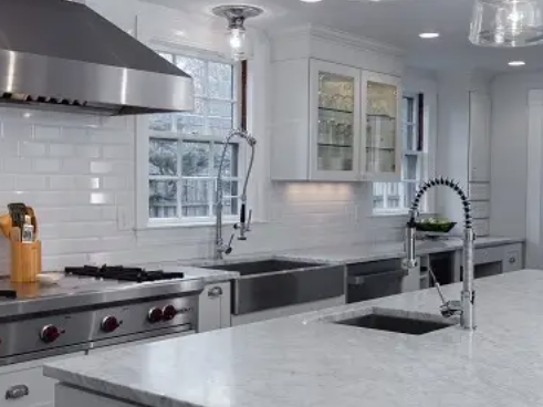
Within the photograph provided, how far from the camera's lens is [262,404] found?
1.69m

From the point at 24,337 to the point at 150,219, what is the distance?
5.40 feet

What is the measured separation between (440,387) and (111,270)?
235 centimetres

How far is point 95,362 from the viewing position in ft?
6.81

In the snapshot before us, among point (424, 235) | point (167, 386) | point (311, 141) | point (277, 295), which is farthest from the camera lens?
point (424, 235)

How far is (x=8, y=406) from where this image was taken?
301 cm

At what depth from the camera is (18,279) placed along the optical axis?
353 centimetres

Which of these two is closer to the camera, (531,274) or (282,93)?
(531,274)

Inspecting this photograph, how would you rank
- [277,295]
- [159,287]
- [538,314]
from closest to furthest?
[538,314] < [159,287] < [277,295]

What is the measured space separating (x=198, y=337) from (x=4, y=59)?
4.72 feet

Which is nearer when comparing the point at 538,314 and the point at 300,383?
the point at 300,383

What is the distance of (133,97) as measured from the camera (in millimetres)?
3544

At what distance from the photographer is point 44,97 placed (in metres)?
3.54

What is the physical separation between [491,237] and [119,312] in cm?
458

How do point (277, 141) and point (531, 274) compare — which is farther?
point (277, 141)

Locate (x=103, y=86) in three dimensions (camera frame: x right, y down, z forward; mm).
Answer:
(-746, -518, 3405)

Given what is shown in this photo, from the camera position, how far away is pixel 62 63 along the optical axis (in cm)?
325

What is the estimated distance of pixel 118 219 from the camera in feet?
14.2

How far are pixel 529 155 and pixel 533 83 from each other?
0.66 m

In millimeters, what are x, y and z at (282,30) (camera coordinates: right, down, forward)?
(75, -1175, 5186)

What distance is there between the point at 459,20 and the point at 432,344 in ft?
10.4

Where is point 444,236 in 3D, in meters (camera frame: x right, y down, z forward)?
(1.53, 0.29, 6.75)

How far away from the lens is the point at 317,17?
4.85 m
